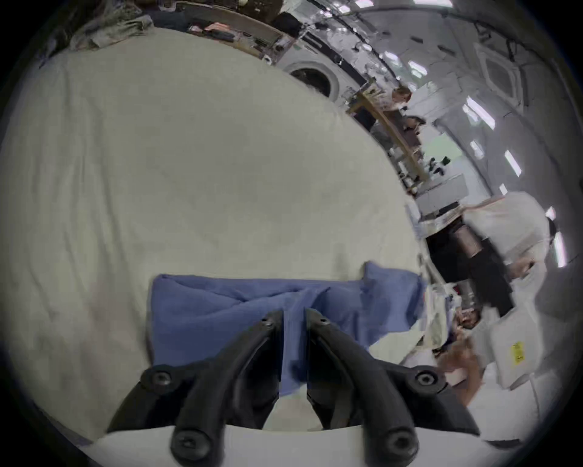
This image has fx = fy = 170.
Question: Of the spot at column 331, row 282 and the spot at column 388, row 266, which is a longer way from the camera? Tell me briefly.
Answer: Looks like the spot at column 388, row 266.

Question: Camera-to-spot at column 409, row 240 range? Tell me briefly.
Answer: 0.558 metres.

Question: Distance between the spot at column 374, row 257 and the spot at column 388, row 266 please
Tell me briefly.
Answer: The distance is about 0.064 metres.

